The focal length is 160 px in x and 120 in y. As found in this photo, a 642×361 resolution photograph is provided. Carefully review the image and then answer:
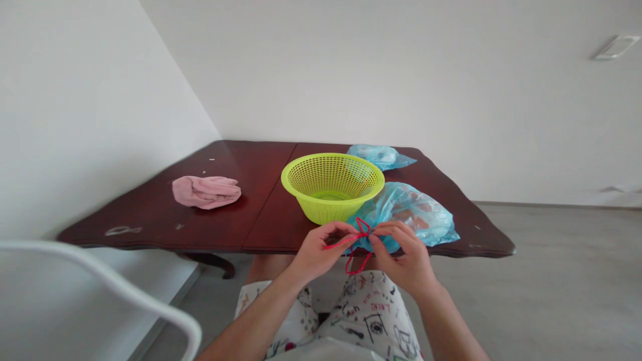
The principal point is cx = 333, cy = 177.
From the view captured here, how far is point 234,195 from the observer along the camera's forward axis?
1.786ft

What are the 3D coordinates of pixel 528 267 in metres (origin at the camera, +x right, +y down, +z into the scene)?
(1.406, 0.864, 1.125)

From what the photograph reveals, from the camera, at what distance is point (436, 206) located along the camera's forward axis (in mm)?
406

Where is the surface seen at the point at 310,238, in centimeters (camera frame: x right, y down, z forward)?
(-4.4, 15.0, 29.3)

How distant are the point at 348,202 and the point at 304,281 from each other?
0.634 feet

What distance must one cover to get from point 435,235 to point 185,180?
0.761m

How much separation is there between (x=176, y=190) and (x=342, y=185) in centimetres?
54.3

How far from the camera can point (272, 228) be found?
0.483 metres

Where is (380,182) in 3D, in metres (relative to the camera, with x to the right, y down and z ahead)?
(0.113, 0.016, 0.383)

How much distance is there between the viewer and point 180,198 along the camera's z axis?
0.498m

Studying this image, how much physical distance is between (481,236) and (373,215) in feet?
1.434

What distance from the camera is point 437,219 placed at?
38.2cm

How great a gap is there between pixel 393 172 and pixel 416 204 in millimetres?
480

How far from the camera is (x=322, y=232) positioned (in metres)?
0.295

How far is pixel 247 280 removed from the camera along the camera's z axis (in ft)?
1.755

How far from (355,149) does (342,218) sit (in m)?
0.435

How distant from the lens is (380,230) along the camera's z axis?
0.292 metres

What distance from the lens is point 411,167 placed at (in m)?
0.854
